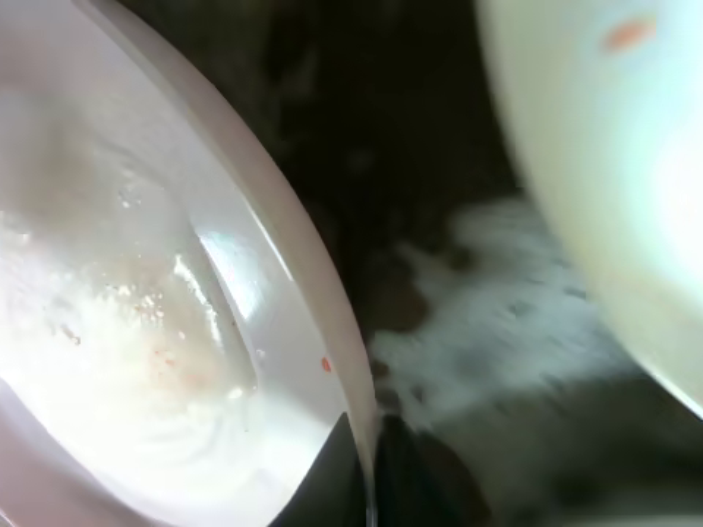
Prompt: the camera and the point at (661, 395) less than 20 cm apart?
Response: Yep.

Prompt: how far between the point at (91, 347) and the point at (384, 458)
Use cm. Roughly is fine.
Response: The straight-line distance between the point at (91, 347) and the point at (384, 458) is 12 cm.

Prompt: Say whether the point at (696, 88) sits closer to the lens than the point at (317, 217) does.
Response: Yep.

Prompt: Distance from camera to the point at (557, 131): does it exceed 4 cm?
Response: Yep.

Prompt: How much distance lies between the point at (661, 395) and the point at (317, 217), point to point (cm)? Roughly is fine.
Response: Taking depth into account, the point at (661, 395) and the point at (317, 217) are 9 cm apart.

